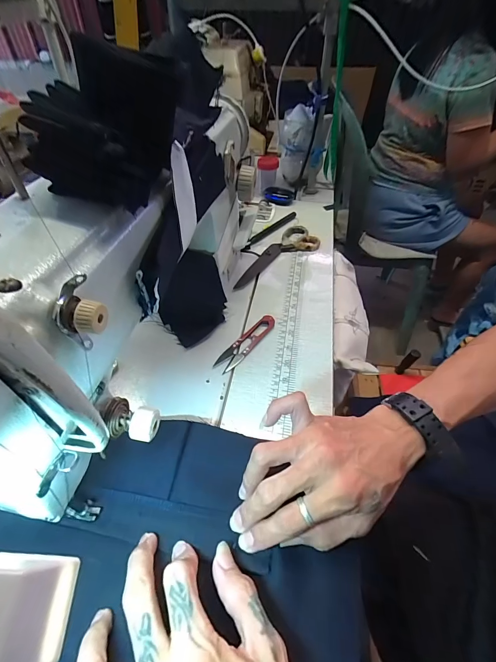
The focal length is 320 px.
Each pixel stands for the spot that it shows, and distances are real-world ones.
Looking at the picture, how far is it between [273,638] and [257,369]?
228 millimetres

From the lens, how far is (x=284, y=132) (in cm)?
65.2

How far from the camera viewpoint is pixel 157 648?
0.589ft

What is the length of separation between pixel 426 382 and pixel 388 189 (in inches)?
36.00

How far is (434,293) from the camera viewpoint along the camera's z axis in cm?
149.2

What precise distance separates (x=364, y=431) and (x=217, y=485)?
13.8cm

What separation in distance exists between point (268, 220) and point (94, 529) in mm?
540

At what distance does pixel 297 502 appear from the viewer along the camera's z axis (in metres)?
0.23

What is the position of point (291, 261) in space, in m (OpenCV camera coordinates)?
(0.072, -0.113, 0.522)

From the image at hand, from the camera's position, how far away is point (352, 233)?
116.5 centimetres

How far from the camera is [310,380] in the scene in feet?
1.20

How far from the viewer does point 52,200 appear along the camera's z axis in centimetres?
19.2

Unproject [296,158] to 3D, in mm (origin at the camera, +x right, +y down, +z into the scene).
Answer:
(103, -365, 677)

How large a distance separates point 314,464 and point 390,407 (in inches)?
4.29

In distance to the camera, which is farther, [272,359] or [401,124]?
[401,124]

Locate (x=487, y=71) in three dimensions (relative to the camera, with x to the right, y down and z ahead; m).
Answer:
(0.579, -0.628, 0.771)

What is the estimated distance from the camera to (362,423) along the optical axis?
288 mm

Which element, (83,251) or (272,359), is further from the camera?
(272,359)

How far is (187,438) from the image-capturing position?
302mm

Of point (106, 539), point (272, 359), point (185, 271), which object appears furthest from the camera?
point (272, 359)

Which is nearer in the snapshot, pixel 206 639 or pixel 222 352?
pixel 206 639

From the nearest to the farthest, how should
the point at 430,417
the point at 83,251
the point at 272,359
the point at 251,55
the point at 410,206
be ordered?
the point at 83,251 < the point at 430,417 < the point at 272,359 < the point at 251,55 < the point at 410,206

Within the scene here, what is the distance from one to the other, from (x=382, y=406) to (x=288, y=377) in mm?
103
